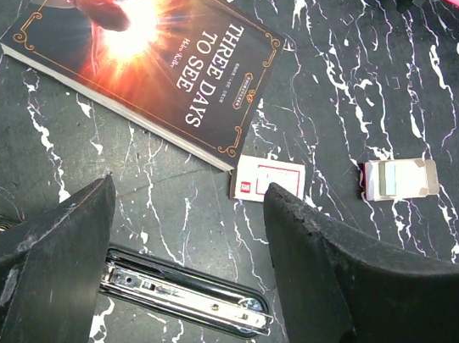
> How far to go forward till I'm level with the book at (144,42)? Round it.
18 centimetres.
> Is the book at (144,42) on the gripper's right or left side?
Left.
